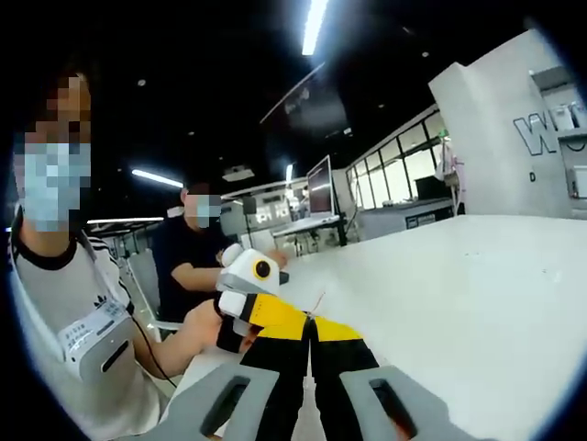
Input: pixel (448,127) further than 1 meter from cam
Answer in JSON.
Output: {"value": true}
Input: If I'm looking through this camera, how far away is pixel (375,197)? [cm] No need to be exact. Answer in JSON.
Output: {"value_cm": 539}
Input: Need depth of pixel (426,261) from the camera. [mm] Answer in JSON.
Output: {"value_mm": 428}
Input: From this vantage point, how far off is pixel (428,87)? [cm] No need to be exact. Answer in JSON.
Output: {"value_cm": 235}
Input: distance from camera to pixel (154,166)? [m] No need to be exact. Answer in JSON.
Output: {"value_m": 3.12}
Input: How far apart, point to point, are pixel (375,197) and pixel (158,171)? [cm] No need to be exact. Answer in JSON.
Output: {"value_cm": 580}
